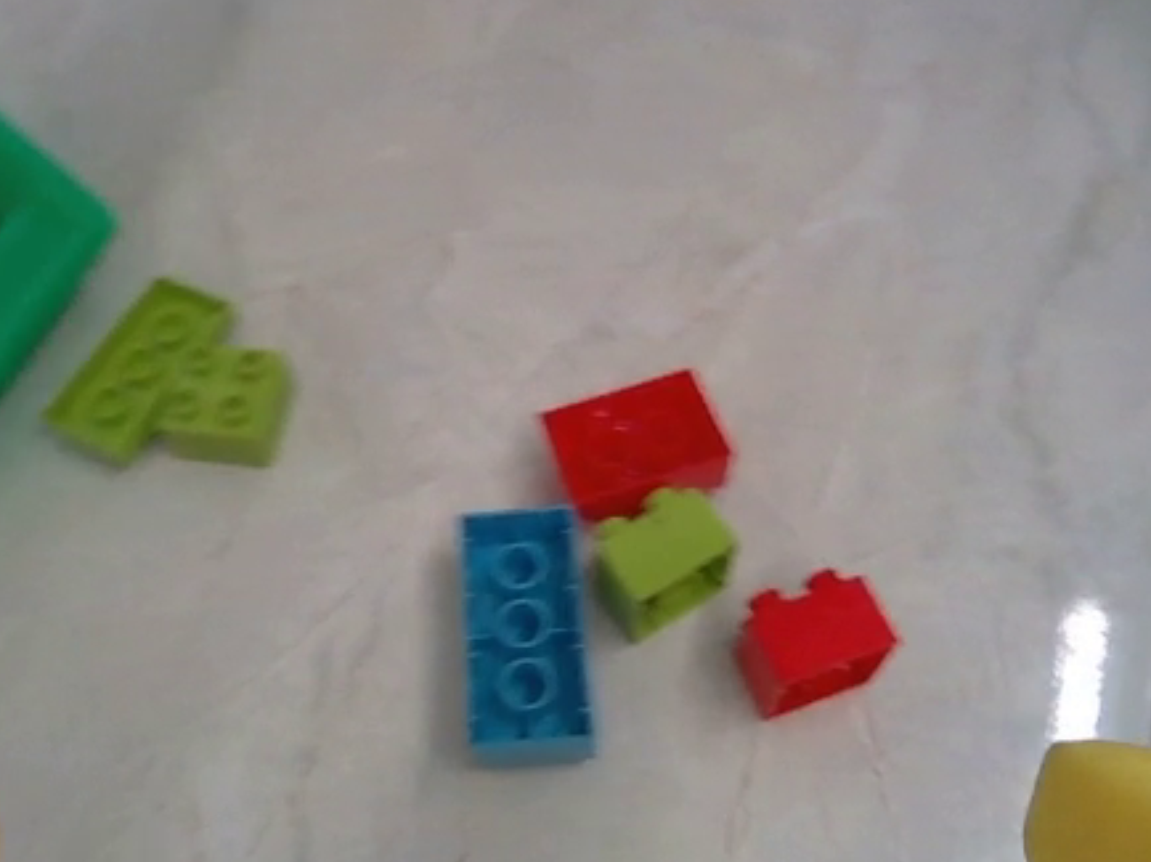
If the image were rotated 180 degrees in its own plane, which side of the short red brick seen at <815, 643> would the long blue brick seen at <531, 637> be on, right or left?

right

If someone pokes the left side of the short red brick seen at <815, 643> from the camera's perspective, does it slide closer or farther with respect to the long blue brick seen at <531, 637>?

farther

